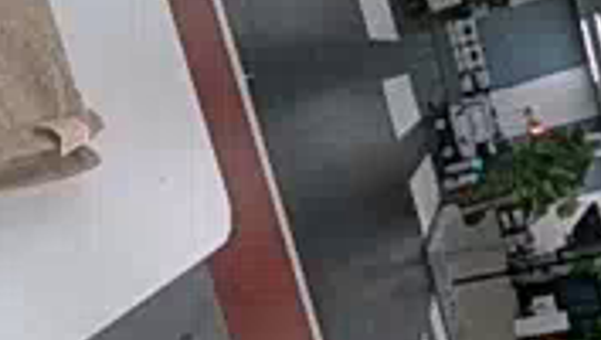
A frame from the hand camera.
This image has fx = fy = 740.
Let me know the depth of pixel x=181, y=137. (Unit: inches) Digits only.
22.6
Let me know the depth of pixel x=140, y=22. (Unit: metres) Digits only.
0.562
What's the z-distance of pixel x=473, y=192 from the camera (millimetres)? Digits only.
8966
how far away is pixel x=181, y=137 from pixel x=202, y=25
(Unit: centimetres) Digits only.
260.3
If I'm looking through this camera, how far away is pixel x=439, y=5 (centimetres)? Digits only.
1089.0
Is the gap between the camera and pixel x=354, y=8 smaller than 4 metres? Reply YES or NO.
NO
